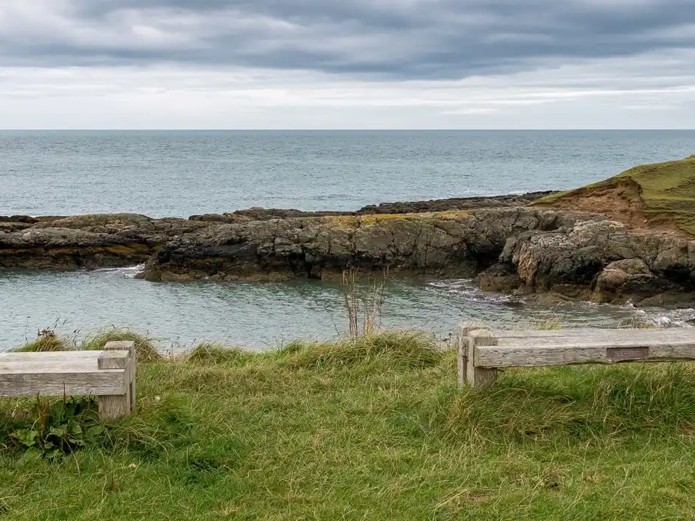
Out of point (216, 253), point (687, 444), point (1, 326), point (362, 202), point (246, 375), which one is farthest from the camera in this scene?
point (362, 202)

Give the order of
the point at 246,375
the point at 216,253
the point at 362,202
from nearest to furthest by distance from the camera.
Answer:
the point at 246,375 < the point at 216,253 < the point at 362,202

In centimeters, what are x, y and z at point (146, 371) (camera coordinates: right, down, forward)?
(-189, 104, 863)

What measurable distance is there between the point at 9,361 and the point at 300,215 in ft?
107

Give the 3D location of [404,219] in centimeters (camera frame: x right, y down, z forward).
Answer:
(202, -143, 3206)

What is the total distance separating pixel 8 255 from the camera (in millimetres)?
33380

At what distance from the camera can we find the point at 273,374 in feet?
27.7

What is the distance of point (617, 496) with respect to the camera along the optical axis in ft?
17.7

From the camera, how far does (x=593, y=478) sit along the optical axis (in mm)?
5681

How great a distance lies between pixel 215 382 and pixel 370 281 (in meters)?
21.5

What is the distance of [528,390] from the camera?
6927 mm

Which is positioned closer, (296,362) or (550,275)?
(296,362)

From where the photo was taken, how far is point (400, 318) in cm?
2310

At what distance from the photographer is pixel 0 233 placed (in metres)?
34.8

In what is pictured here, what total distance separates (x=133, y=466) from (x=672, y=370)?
4.24m

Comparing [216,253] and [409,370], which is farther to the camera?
[216,253]

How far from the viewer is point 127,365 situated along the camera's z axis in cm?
636

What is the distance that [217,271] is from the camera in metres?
30.7

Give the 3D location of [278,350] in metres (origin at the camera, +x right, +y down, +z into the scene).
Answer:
(-0.78, 1.01, 10.31)

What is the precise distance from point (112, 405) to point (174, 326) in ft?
54.8

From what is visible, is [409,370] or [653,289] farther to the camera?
[653,289]

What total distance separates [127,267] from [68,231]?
11.0ft

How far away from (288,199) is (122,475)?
6039 centimetres
